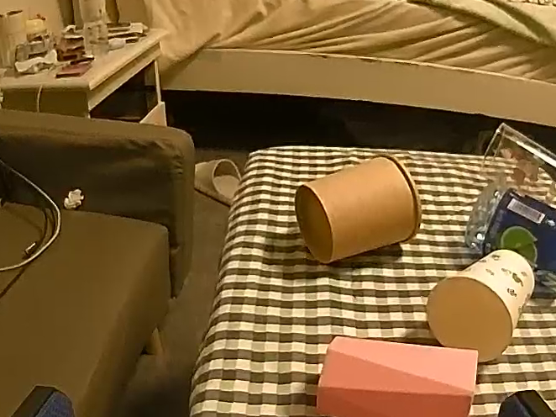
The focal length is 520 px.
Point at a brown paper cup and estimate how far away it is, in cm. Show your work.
Pixel: (359, 209)
Edges: (299, 229), (418, 189)
Apparent size = √((418 - 299)² + (229 - 189)²) = 126 px
Physical size ≈ 11.4 cm
Distance from the camera = focal length · physical size / apparent size = 520 · 11.4 / 126 = 47.0 cm
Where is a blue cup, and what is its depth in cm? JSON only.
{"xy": [535, 239], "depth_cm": 42.3}
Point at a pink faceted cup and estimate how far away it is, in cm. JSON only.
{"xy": [396, 390], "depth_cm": 29.6}
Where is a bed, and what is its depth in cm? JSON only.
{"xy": [388, 7], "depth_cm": 134.3}
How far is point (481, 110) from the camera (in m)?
1.44
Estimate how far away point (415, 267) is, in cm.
46.6
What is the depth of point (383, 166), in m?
0.45
